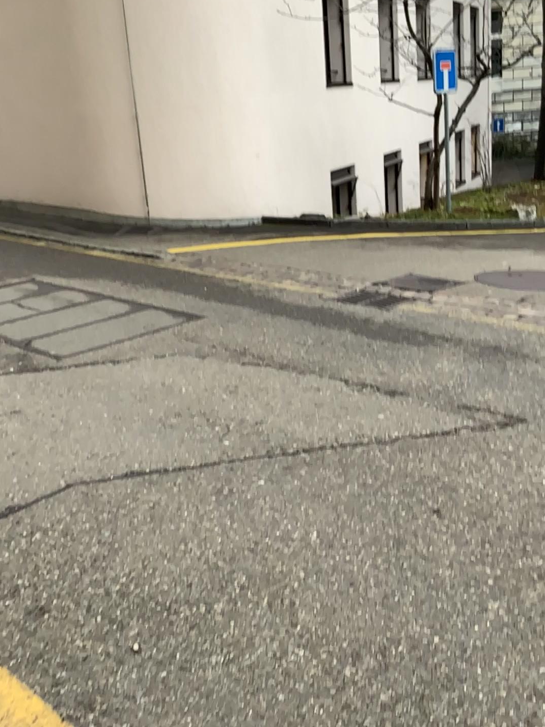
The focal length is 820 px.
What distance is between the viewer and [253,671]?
2232 millimetres

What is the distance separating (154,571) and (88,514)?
0.49 m

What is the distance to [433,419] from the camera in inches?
150

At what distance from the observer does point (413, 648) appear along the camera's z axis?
7.53 feet

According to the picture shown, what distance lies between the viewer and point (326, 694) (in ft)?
7.01

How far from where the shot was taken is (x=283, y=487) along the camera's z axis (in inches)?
127

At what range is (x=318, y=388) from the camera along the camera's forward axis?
421cm

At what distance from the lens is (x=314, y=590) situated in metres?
2.57

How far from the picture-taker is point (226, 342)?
4.93 m

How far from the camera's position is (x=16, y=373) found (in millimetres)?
4588

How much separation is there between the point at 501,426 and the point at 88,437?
6.12 feet

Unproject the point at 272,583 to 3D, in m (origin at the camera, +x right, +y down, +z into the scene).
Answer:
(0.00, 0.69, 2.61)

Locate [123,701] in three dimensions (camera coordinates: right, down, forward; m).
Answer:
(-0.38, 0.86, 2.15)

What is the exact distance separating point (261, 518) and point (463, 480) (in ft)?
2.73

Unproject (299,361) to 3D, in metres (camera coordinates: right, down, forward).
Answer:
(0.15, -0.01, 4.59)

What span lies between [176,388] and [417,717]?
8.12ft
